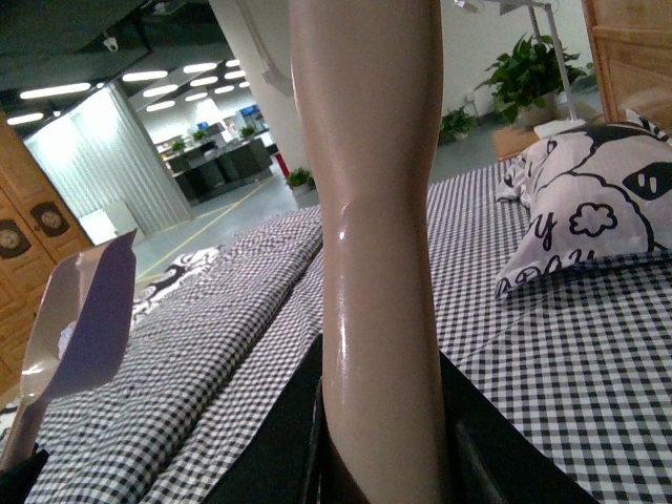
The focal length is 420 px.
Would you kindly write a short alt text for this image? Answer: Checked bed with a patterned pillow in a large indoor space, viewed from a robot's gripper camera.
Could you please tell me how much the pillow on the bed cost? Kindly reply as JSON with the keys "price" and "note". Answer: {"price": null, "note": "The price of the pillow can't be told from the photo."}
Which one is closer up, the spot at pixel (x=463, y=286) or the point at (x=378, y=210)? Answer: The point at (x=378, y=210)
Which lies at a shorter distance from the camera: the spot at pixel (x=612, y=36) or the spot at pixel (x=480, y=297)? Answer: The spot at pixel (x=480, y=297)
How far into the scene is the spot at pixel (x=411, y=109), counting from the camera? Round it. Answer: ~4 in
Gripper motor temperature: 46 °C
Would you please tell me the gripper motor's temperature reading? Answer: The gripper motor's temperature reading is 46 °C.
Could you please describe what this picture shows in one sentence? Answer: A bed with black-and-white checked bedding and a cartoon-print pillow stands in an office-like space with potted plants, seen past a long beige object in the foreground.
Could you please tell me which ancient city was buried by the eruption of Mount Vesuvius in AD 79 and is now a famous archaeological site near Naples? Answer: That city was Pompeii.
